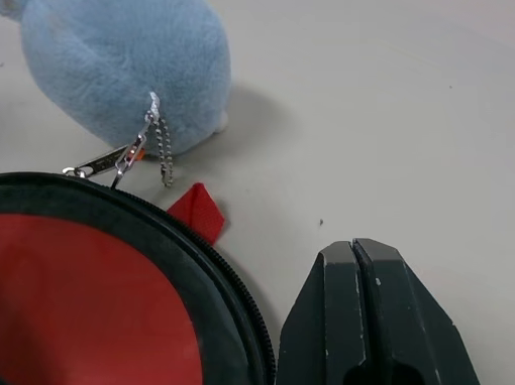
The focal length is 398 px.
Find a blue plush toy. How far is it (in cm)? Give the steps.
Location: (130, 58)
Edges: (27, 63), (230, 63)
Size in pixels = 230 - 27 = 203 px
True size ≈ 8.0 cm
Depth = focal length · true size / size in pixels = 398 · 8.0 / 203 = 15.7 cm
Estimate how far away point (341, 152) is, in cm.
23.1
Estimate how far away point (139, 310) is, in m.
0.14
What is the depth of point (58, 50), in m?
0.15
